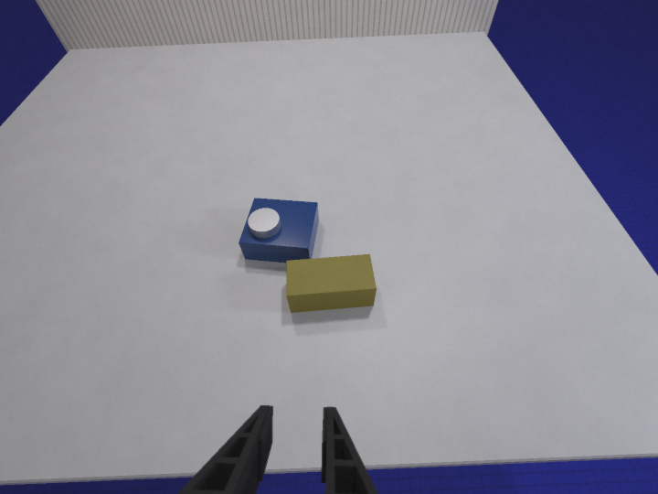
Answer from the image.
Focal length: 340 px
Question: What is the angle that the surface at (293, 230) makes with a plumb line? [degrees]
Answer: 90 deg.

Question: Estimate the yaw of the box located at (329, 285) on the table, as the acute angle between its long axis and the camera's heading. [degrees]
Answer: 87 deg.

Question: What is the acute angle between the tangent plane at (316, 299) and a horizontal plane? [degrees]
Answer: 90 deg.

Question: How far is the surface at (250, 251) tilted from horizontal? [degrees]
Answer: 90 deg.

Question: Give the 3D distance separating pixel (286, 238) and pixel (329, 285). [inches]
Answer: 4 inches.

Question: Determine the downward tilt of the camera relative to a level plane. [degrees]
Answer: 54 deg.

